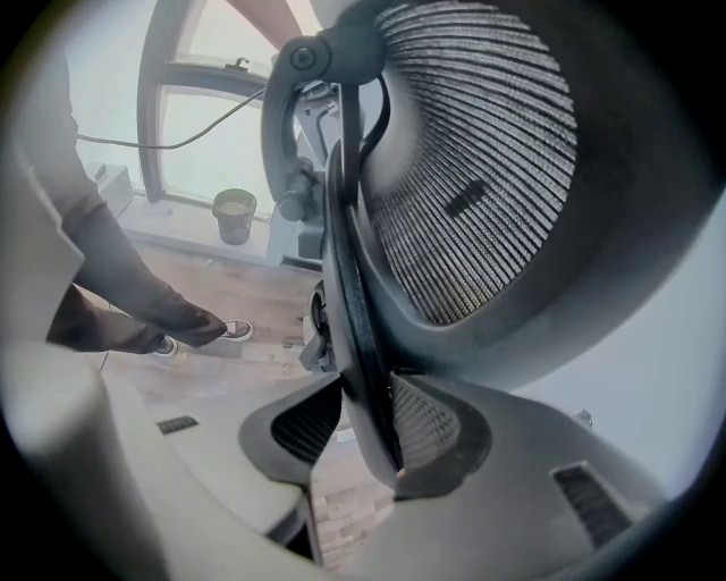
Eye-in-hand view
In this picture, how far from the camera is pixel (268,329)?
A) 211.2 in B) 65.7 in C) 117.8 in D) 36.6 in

D)

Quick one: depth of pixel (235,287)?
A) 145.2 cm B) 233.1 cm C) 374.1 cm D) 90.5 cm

D)

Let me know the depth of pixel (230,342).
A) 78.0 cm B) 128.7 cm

A)

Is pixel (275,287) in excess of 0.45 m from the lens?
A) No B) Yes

B)

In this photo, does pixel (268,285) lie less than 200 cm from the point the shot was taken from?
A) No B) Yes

B)

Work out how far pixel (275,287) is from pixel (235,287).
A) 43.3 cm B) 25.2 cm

B)

